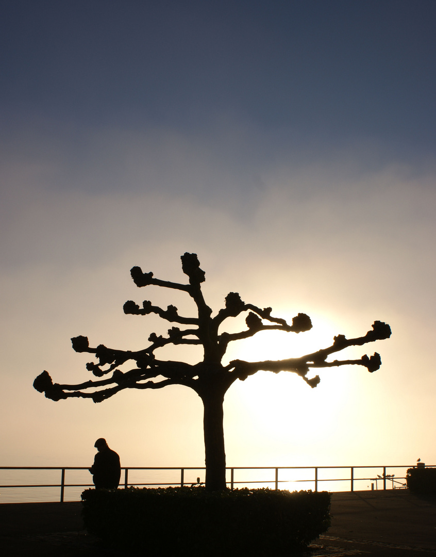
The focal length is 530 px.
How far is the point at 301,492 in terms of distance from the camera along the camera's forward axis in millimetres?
11227

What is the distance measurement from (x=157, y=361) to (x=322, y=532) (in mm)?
5227

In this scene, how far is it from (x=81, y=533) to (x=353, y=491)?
1609cm

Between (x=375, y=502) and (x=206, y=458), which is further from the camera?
(x=375, y=502)

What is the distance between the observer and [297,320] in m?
11.8

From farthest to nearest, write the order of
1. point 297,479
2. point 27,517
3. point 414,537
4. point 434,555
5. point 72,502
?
point 297,479, point 72,502, point 27,517, point 414,537, point 434,555

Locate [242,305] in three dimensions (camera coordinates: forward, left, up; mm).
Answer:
(12297, -583, -631)

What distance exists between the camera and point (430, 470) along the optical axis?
25.0m

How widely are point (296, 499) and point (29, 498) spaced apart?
11389 millimetres

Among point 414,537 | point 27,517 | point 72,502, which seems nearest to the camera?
point 414,537

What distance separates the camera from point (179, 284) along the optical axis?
12891mm

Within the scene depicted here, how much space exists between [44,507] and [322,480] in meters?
12.1

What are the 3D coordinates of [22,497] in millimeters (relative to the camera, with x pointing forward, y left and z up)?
(17156, 6362, -7116)

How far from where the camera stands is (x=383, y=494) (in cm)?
2402

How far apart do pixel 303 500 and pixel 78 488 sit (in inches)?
460

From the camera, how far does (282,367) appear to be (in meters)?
12.2

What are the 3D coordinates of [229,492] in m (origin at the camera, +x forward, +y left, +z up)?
(10.74, -0.23, -4.36)

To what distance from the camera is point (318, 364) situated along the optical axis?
39.3 ft

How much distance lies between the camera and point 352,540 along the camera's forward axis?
12227 millimetres

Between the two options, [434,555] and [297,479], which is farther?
[297,479]

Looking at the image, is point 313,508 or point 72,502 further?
point 72,502

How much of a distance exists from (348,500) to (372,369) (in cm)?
1201

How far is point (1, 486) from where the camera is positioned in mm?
16344
